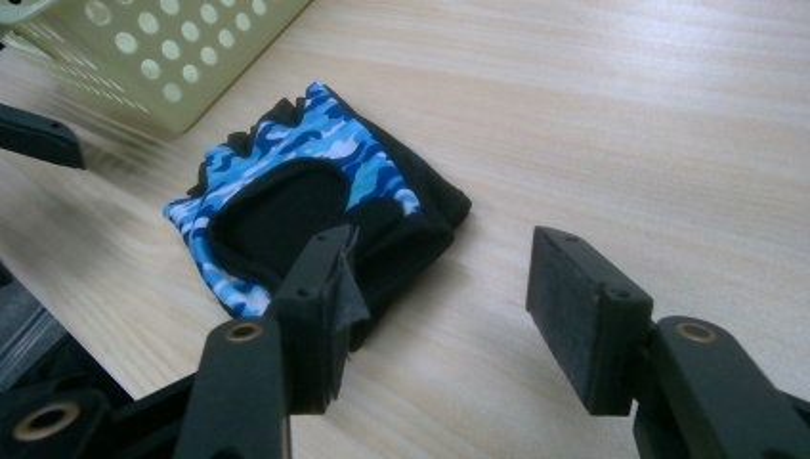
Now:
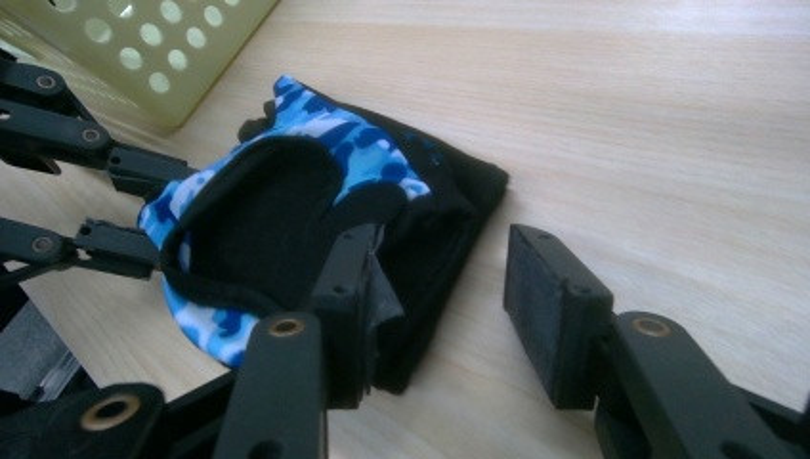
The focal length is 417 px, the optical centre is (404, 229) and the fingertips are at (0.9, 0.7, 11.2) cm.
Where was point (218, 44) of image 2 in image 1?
[228, 63]
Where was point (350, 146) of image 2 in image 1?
[354, 161]
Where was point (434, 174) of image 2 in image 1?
[420, 190]
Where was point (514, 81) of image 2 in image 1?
[488, 121]
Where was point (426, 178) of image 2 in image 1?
[416, 192]
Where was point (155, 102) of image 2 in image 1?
[166, 110]
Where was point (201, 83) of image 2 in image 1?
[208, 96]
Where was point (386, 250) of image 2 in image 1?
[375, 251]
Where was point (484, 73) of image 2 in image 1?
[464, 113]
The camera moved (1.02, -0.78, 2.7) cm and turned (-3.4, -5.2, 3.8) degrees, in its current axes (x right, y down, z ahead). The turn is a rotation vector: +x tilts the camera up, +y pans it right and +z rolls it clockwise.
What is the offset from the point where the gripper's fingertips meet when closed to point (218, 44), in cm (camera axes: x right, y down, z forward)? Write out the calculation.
Match in image 1: (228, 63)
Lens distortion: small
Corrected for the turn = (228, 63) rotated by (3.4, 5.2, -3.8) degrees = (256, 51)
Shift in x = 256 - 218 = 38 px
Pixels from centre = 256 - 404 = -148 px
Depth = (focal length × move right - pixels from centre × move ahead) / shift = (417 × 1.02 - (-148) × 2.7) / 38 = (425.34 - (-399.6)) / 38 = 824.94 / 38 = 21.7 cm
Right of the camera = (x - centre x) × depth / focal length = (218 - 404) × 21.7 / 417 = -9.7 cm
Down from the camera = (y - centre y) × depth / focal length = (44 - 229) × 21.7 / 417 = -9.6 cm
From the fingertips = (right, down, depth) - fingertips = (-9.7, -9.6, 21.7) - (0.9, 0.7, 11.2) = (-10.6, -10.3, 10.5) cm
Between the fingers? no
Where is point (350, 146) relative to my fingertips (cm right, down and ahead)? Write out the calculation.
Match in image 1: (354, 161)
Lens distortion: small
Corrected for the turn = (354, 161) rotated by (3.4, 5.2, -3.8) degrees = (386, 138)
Shift in x = 386 - 350 = 36 px
Pixels from centre = 386 - 404 = -18 px
Depth = (focal length × move right - pixels from centre × move ahead) / shift = (417 × 1.02 - (-18) × 2.7) / 36 = (425.34 - (-48.6)) / 36 = 473.94 / 36 = 13.2 cm
Right of the camera = (x - centre x) × depth / focal length = (350 - 404) × 13.2 / 417 = -1.7 cm
Down from the camera = (y - centre y) × depth / focal length = (146 - 229) × 13.2 / 417 = -2.6 cm
From the fingertips = (right, down, depth) - fingertips = (-1.7, -2.6, 13.2) - (0.9, 0.7, 11.2) = (-2.6, -3.3, 2.0) cm
Between the fingers? no
